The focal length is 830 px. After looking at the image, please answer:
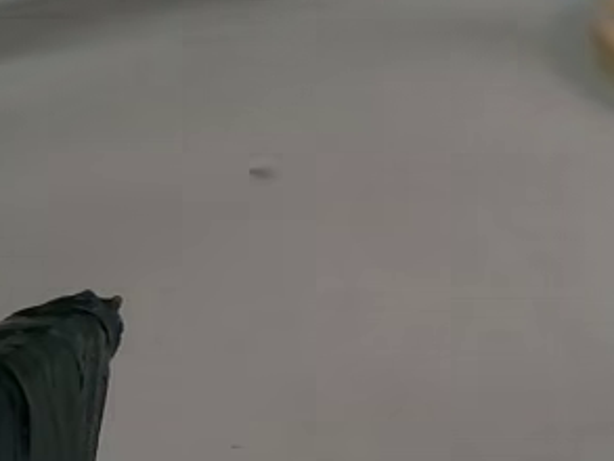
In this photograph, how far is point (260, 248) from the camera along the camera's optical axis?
0.258m

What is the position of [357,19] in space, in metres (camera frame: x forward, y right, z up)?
(0.373, 0.023, 0.094)

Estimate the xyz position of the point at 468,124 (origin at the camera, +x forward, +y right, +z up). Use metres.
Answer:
(0.306, 0.059, 0.039)

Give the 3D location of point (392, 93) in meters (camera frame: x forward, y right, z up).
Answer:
(0.325, 0.034, 0.053)

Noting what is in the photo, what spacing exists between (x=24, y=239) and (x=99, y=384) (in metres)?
0.184

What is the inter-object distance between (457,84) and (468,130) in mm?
32

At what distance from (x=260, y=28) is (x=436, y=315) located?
188 mm

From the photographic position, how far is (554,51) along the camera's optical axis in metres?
0.345

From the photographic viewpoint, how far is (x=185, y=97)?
0.329 metres

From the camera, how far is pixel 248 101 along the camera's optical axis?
1.063ft

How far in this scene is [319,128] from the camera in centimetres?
30.7

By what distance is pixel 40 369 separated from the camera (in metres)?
0.078

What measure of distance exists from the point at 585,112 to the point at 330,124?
0.313ft

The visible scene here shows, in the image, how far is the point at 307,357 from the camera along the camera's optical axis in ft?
0.734

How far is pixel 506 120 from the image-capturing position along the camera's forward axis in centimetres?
30.7

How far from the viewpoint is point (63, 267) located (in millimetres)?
257
